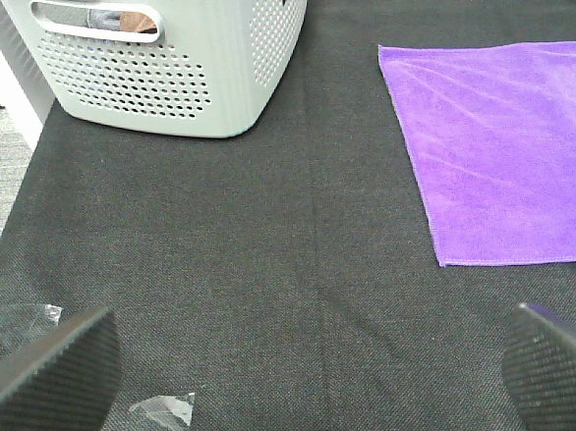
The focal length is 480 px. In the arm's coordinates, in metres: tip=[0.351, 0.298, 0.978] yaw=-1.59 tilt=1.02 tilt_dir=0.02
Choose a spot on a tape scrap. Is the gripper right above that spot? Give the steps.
Tape scrap: pixel (162, 413)
Going straight down, the gripper lands: below the image
Error right in the image: about -0.113 m
Error up in the image: about 0.052 m
Image right, in the arm's axes = (cos(yaw), sin(yaw)) = (cos(-1.59), sin(-1.59)) = (-0.019, -1.000)
Image up, in the arm's axes = (-sin(yaw), cos(yaw)) = (1.000, -0.019)
Move = error right * image right + error up * image up = -0.113 * (-0.019, -1.000) + 0.052 * (1.000, -0.019) = (0.054, 0.112) m
Goal = tip + move = (0.351, 0.298) + (0.054, 0.112) = (0.405, 0.410) m
Distance to move = sqrt(0.054^2 + 0.112^2) = 0.124 m
Lined up (within 0.02 m)? 0.124 >= 0.02, so no
